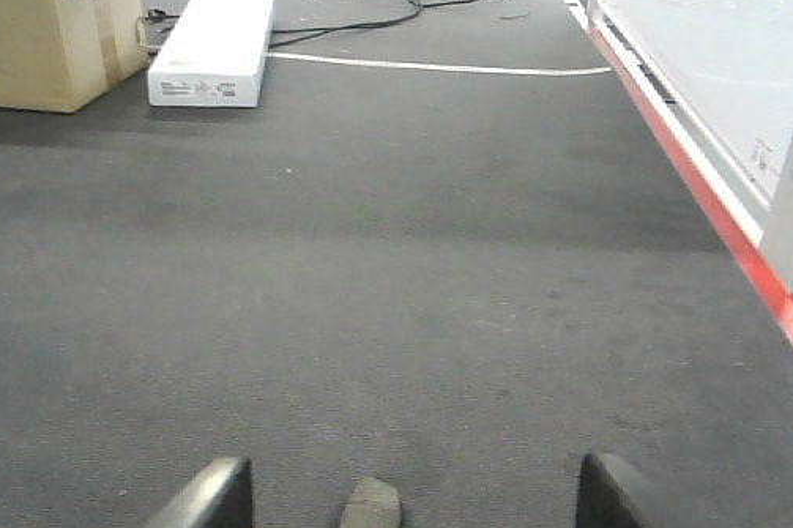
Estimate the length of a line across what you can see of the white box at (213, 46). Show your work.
True span ≈ 14.1 cm
Endpoints: (164, 45), (265, 49)
Span in the image = √((265 - 164)² + (49 - 45)²) = 101 px
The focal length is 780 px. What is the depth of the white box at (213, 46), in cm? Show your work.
Distance = focal length × true span / span in the image = 780 × 14.1 / 101 = 108.9 cm
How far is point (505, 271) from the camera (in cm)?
69.6
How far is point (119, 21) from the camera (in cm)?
108.4
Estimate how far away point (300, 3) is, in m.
1.612
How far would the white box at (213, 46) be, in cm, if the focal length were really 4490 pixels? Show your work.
Distance = focal length × true span / span in the image = 4490 × 14.1 / 101 = 626.8 cm
